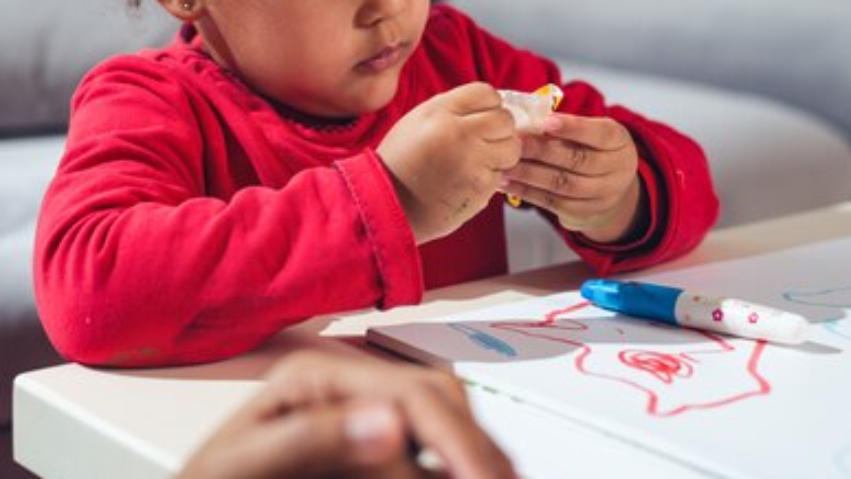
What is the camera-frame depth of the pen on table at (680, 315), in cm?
85.3
